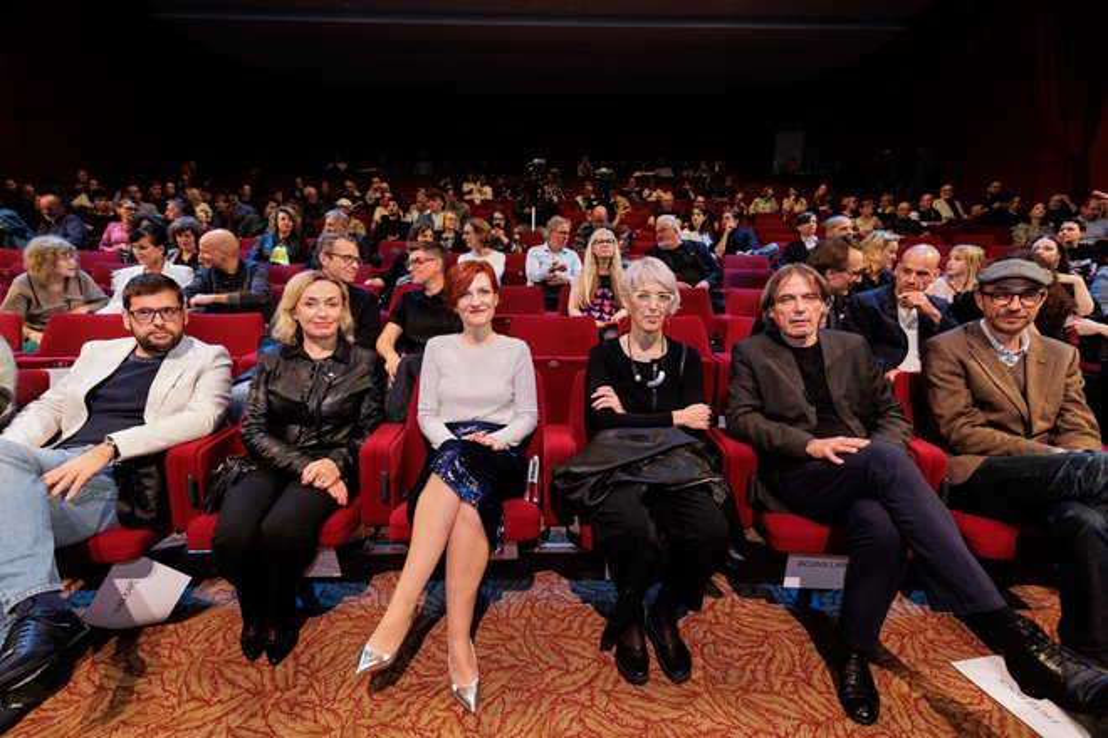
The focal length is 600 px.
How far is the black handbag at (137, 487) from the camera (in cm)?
159.1
